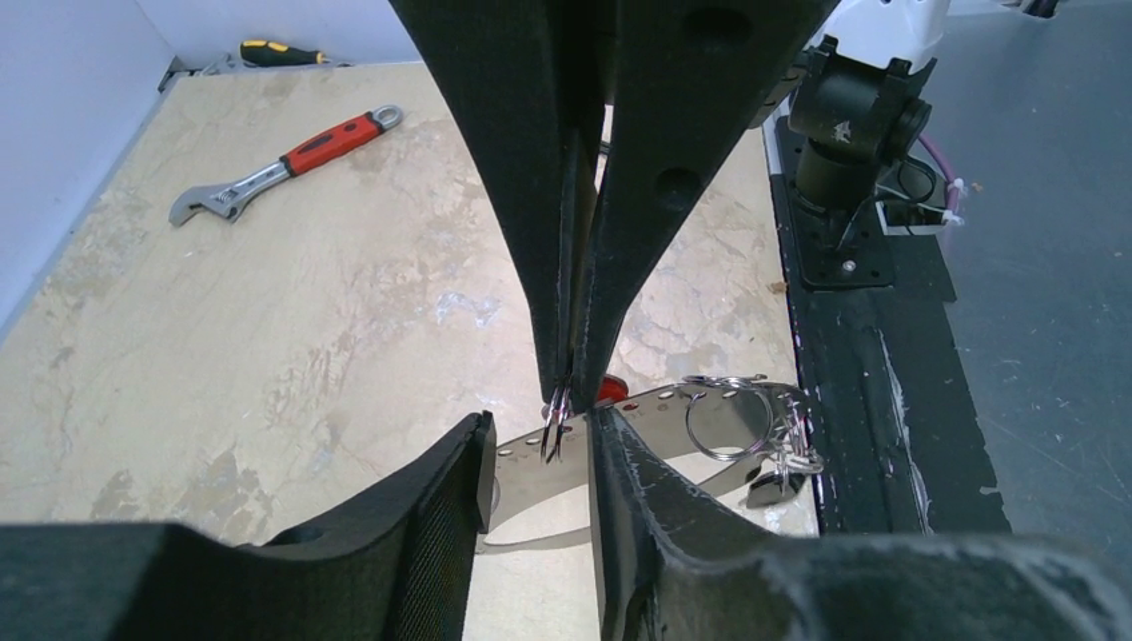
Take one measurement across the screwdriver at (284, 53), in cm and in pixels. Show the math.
Actual span: about 10.3 cm
Edge pixels: (240, 53), (323, 53)
Span in the image = 323 - 240 = 83 px
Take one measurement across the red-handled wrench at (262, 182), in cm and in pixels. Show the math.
Actual span: about 25.1 cm
Edge pixels: (170, 222), (397, 124)
Span in the image = sqrt((397 - 170)^2 + (222 - 124)^2) = 247 px
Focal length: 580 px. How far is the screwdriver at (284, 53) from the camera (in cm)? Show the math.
Depth = focal length * actual span / span in the image = 580 * 10.3 / 83 = 72.0 cm
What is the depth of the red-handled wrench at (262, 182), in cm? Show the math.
Depth = focal length * actual span / span in the image = 580 * 25.1 / 247 = 58.9 cm
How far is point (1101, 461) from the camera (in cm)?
36.8
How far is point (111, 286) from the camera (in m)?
0.549
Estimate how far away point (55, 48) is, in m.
0.612
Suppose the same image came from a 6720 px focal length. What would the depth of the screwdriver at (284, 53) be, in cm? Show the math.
Depth = focal length * actual span / span in the image = 6720 * 10.3 / 83 = 833.9 cm
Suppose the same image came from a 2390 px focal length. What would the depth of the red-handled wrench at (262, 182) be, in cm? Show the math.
Depth = focal length * actual span / span in the image = 2390 * 25.1 / 247 = 242.9 cm
